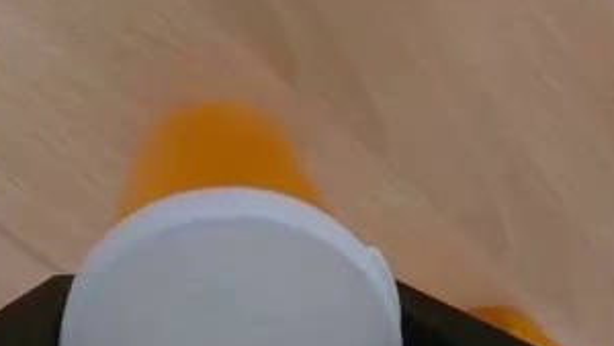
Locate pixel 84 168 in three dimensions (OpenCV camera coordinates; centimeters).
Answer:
(-5.4, -0.1, 15.6)

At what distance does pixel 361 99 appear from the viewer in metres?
0.17

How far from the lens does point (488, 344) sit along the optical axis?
8.5cm

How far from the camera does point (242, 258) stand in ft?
0.26

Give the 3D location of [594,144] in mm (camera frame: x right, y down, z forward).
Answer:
(68, -7, 180)

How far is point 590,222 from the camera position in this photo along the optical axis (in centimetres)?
18.7

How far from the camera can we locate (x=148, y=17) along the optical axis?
5.84 inches

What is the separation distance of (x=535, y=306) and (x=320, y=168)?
0.07 metres

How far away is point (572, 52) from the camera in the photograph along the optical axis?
172 millimetres

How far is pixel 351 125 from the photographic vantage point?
166 millimetres

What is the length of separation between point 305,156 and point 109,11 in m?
0.06

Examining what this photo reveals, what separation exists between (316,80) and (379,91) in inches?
0.61

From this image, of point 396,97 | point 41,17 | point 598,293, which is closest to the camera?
point 41,17

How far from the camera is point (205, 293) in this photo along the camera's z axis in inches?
3.15

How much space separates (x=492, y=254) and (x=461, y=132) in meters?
0.04

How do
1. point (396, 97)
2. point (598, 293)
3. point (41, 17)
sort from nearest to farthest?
point (41, 17)
point (396, 97)
point (598, 293)

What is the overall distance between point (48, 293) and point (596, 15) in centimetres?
14.0

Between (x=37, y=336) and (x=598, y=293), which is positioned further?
(x=598, y=293)

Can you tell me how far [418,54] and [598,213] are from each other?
64 mm

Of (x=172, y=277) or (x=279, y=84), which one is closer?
(x=172, y=277)

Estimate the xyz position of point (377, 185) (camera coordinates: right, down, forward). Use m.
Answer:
(0.016, 0.003, 0.172)

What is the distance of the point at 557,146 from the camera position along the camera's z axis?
0.586 feet

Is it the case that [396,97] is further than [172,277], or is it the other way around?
[396,97]
